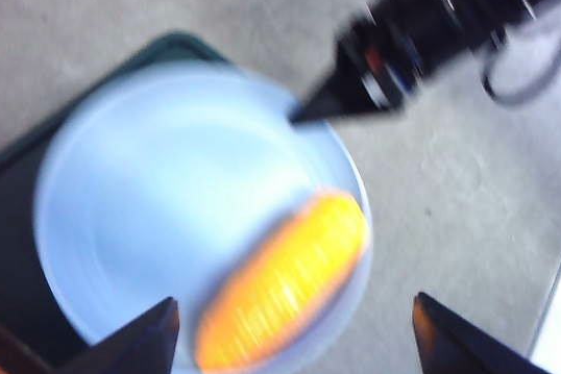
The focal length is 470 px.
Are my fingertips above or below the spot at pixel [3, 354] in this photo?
Above
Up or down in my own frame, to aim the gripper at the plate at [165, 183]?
Down
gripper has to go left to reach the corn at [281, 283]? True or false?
True
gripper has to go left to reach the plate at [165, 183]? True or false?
True
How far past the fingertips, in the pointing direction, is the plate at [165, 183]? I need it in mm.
194 mm
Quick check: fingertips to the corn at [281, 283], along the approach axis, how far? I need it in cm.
16.2 cm
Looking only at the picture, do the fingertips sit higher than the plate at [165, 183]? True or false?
False
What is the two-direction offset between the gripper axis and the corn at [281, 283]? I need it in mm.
12 mm to the left, 91 mm down
